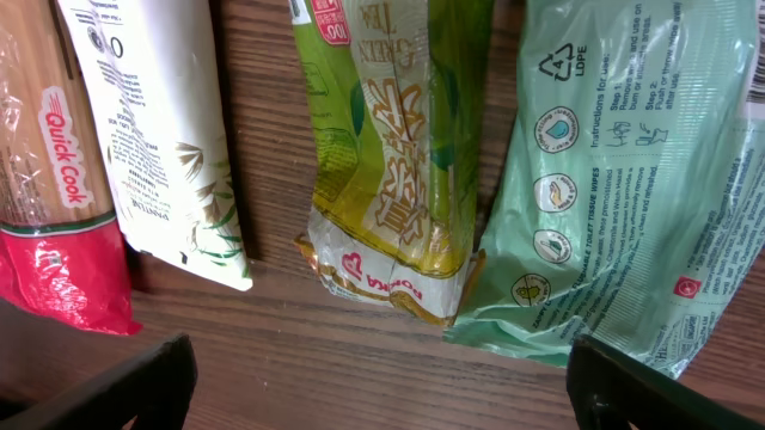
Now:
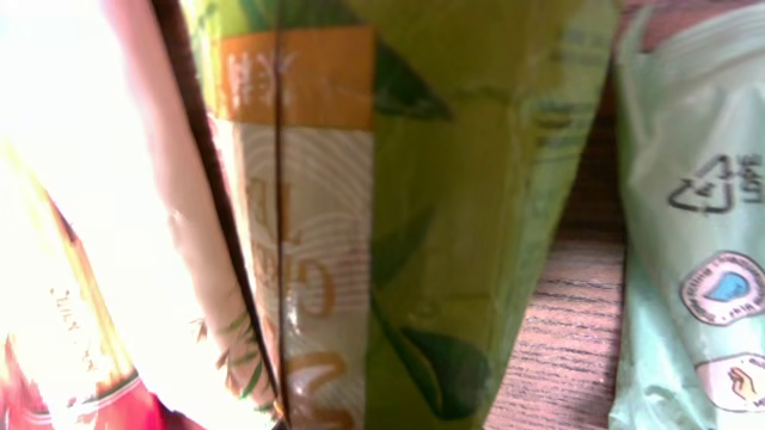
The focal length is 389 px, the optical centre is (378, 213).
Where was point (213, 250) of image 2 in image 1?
[213, 96]
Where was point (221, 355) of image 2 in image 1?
[210, 184]
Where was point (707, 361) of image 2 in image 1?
[540, 177]
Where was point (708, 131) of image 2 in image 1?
[563, 29]
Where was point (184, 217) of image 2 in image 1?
[198, 61]
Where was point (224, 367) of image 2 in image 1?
[210, 195]
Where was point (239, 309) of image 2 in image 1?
[224, 155]
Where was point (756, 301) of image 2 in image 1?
[570, 139]
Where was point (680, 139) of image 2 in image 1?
[549, 32]
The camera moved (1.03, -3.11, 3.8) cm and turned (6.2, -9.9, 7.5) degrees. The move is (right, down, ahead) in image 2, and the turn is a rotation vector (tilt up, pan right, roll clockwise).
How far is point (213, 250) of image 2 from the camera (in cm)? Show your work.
In image 1: (213, 96)
Lens distortion: small
Without the rotation = (213, 96) rotated by (-6.2, 9.9, -7.5) degrees = (280, 162)
Shift in y = 162 - 250 = -88 px
Pixels from centre = 162 - 213 = -51 px
Depth = (focal length × move down - pixels from centre × move ahead) / shift = (389 × (-3.11) - (-51) × 3.8) / (-88) = (-1209.79 - (-193.8)) / (-88) = -1015.99 / (-88) = 11.5 cm
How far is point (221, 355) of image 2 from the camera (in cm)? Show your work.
In image 1: (210, 184)
Lens distortion: small
Without the rotation = (210, 184) rotated by (-6.2, 9.9, -7.5) degrees = (285, 243)
Shift in y = 243 - 355 = -112 px
Pixels from centre = 243 - 213 = 30 px
Depth = (focal length × move down - pixels from centre × move ahead) / shift = (389 × (-3.11) - 30 × 3.8) / (-112) = (-1209.79 - 114) / (-112) = -1323.79 / (-112) = 11.8 cm
